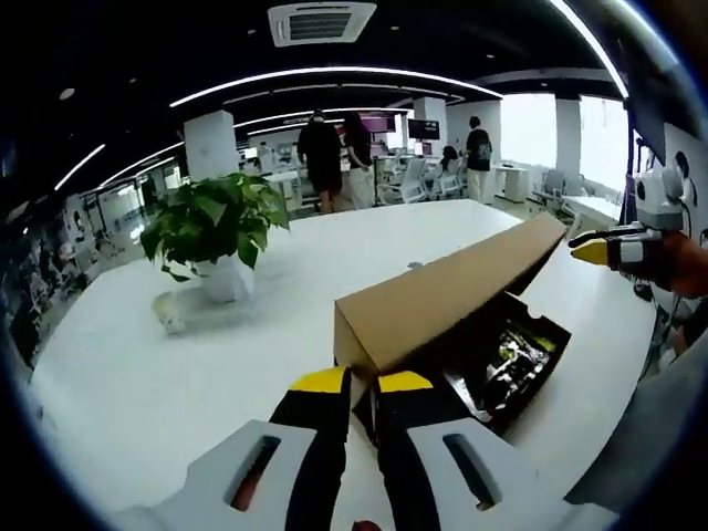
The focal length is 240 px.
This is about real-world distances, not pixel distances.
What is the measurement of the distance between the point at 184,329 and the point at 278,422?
0.533 metres

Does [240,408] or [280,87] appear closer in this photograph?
[240,408]

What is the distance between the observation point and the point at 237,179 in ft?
1.328

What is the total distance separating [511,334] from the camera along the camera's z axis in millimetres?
273

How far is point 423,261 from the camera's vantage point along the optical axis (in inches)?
24.60

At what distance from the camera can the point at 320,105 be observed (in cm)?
510.5

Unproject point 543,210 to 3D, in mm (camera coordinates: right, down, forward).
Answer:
(3532, -1038, 3465)

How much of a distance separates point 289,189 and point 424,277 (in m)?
3.489

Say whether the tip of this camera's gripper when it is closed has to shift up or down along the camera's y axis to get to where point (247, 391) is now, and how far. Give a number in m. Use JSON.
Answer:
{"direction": "down", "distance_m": 0.149}

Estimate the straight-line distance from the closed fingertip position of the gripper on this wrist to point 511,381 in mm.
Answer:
220

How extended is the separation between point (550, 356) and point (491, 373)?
10.6 centimetres

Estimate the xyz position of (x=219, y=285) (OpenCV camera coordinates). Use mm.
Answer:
(-335, 51, 475)

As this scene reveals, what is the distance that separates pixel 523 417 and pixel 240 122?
6.674 meters

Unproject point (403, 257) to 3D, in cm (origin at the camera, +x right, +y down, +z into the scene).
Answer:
(11.5, -1.9, 65.2)

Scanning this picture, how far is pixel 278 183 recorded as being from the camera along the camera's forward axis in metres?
2.818

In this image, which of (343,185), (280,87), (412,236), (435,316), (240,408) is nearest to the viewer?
(435,316)

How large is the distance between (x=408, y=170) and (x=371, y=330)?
267.1 cm

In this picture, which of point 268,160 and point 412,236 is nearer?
point 412,236

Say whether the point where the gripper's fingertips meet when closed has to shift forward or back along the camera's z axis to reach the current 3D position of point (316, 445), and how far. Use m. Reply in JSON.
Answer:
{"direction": "back", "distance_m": 0.073}

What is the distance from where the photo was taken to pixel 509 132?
4.213m

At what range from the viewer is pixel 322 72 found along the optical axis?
3.380 meters

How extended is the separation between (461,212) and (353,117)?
2.206 meters

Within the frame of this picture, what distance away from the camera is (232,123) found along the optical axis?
13.751ft

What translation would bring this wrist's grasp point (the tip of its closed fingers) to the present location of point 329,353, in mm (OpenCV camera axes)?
(-53, 100, 247)

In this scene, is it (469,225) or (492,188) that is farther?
(492,188)

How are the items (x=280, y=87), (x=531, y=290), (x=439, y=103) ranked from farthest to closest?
(x=439, y=103) > (x=280, y=87) > (x=531, y=290)

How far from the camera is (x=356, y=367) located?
4.32 inches
